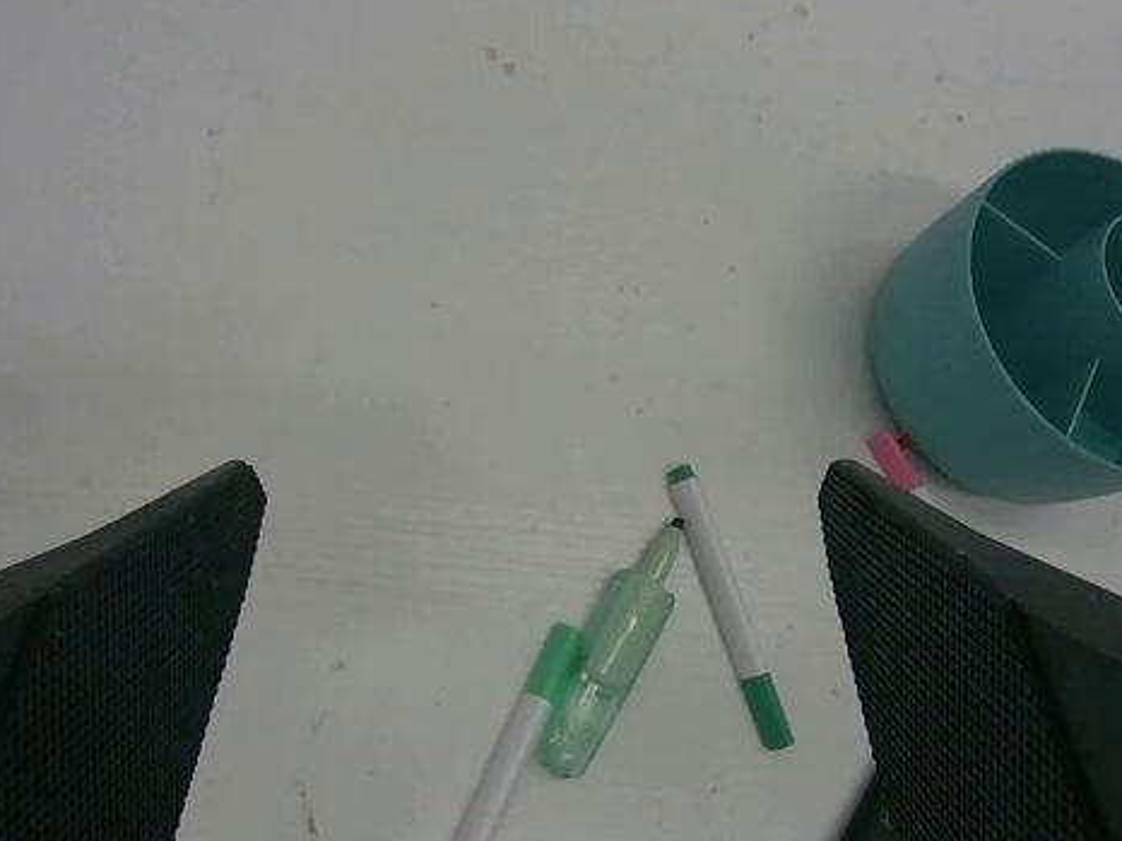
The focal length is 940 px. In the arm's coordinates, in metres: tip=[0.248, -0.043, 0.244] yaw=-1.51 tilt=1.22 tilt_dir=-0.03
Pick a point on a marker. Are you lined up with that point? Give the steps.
Marker: pixel (706, 553)
Spot straight below the gripper: (402, 646)
Error right in the image ≈ 0.126 m
Error up in the image ≈ 0.040 m
Image right, in the arm's axes = (cos(yaw), sin(yaw)) = (cos(-1.51), sin(-1.51)) = (0.061, -0.998)
Image up, in the arm's axes = (-sin(yaw), cos(yaw)) = (0.998, 0.061)
Move = error right * image right + error up * image up = 0.126 * (0.061, -0.998) + 0.040 * (0.998, 0.061) = (0.048, -0.123) m
Target = tip + move = (0.248, -0.043) + (0.048, -0.123) = (0.296, -0.166) m
Distance to move = sqrt(0.048^2 + (-0.123)^2) = 0.132 m
Lined up (within 0.02 m)? 0.132 >= 0.02, so no
